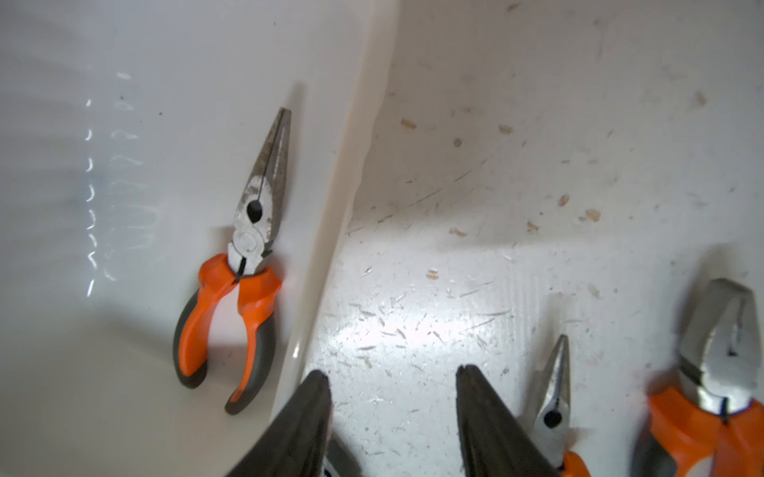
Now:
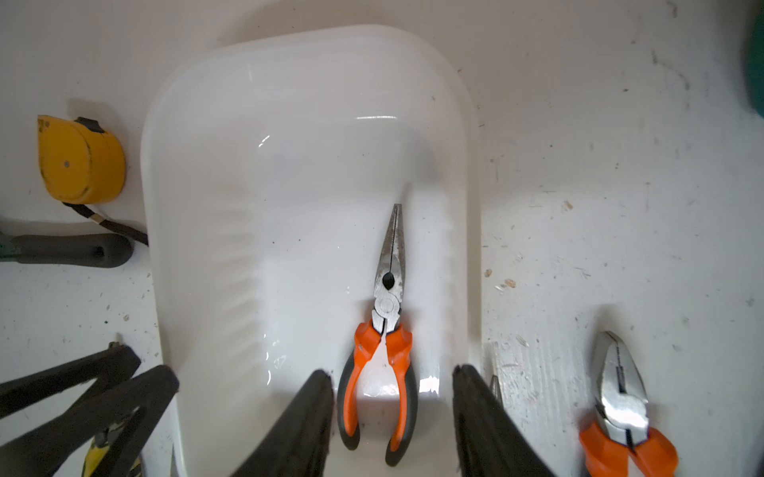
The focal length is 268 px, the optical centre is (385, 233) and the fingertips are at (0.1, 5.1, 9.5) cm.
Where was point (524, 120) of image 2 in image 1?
out of view
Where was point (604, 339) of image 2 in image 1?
[719, 289]
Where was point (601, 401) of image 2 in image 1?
[698, 365]
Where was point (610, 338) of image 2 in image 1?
[730, 287]
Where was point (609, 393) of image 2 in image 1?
[714, 356]
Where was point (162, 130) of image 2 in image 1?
out of view
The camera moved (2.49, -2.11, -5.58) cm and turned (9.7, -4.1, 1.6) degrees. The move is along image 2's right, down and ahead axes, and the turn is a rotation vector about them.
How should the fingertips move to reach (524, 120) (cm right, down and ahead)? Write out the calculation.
Match in image 1: out of view, so can't triangulate
Depth ≈ 16.3 cm
Right of the camera ≈ 8.4 cm
Down from the camera ≈ -6.4 cm
From the fingertips = (right, down, depth) - fingertips = (8.4, -6.4, 16.3) - (0.1, 5.1, 9.5) = (8.3, -11.5, 6.8) cm
Would the fingertips close on that exact spot? no
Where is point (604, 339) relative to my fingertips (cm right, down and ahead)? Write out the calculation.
Match in image 1: (719, 289)
Lens distortion: small
Corrected for the turn = (719, 289) rotated by (-9.7, 4.1, -1.6) degrees = (796, 336)
Parallax in x = 796 - 604 = 192 px
Pixels from centre = 796 - 385 = 411 px
Depth = (focal length × move right - pixels from centre × move ahead) / parallax = (268 × 2.49 - 411 × (-5.58)) / 192 = (667.32 - (-2293.38)) / 192 = 2960.7 / 192 = 15.4 cm
Right of the camera ≈ 12.6 cm
Down from the camera ≈ 5.7 cm
From the fingertips = (right, down, depth) - fingertips = (12.6, 5.7, 15.4) - (0.1, 5.1, 9.5) = (12.5, 0.6, 5.9) cm
Would the fingertips close on that exact spot? no
